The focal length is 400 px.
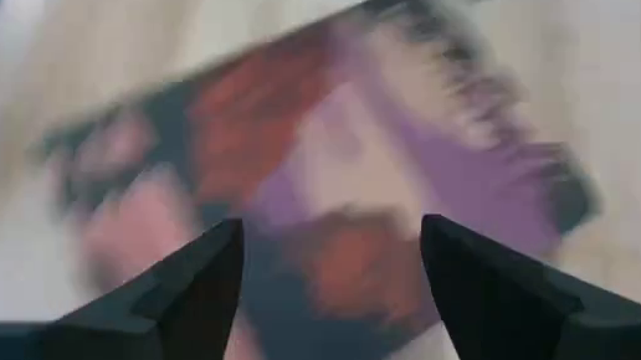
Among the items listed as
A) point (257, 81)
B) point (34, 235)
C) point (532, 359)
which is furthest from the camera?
point (257, 81)

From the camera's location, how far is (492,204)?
19.6 centimetres

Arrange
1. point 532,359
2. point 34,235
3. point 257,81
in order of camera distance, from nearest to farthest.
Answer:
point 532,359
point 34,235
point 257,81

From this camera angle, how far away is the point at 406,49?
0.702 feet

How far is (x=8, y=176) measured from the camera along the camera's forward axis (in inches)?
6.43

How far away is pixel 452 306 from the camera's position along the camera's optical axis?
92 mm

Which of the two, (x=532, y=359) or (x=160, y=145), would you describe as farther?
(x=160, y=145)

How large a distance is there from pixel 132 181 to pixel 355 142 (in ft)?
0.34

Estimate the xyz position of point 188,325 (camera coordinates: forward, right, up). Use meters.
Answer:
(0.065, -0.021, -0.023)

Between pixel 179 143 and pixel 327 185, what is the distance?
0.07 m

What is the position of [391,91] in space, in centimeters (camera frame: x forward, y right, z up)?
(20.5, 3.6, 4.5)

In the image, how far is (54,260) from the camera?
15.8 cm

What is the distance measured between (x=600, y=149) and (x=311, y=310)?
0.566 ft

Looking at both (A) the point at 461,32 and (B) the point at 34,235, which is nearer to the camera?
(B) the point at 34,235

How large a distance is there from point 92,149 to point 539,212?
0.689 ft

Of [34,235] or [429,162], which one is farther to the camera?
[429,162]

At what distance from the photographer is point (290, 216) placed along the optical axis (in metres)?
0.18

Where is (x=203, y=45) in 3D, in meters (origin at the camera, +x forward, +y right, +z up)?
(0.196, -0.058, 0.067)

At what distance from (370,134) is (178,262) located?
137 millimetres

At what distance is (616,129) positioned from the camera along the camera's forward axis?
0.22 meters

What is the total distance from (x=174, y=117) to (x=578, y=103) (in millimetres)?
211

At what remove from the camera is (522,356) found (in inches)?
2.75

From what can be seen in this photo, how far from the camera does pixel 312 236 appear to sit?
7.00 inches
